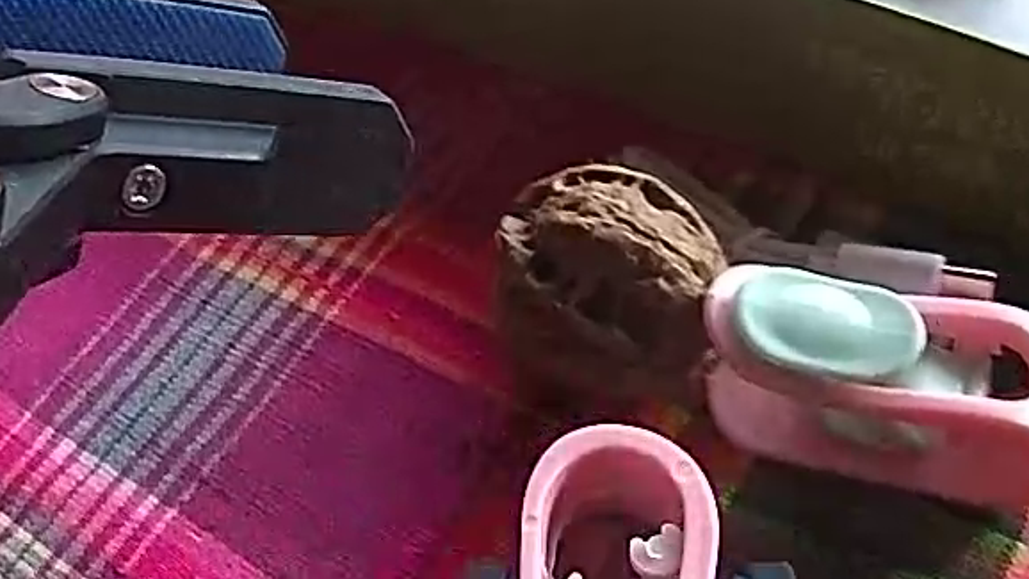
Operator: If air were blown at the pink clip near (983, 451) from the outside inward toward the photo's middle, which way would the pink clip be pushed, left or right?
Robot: left
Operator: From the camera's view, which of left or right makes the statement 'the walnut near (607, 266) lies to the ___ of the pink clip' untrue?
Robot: right
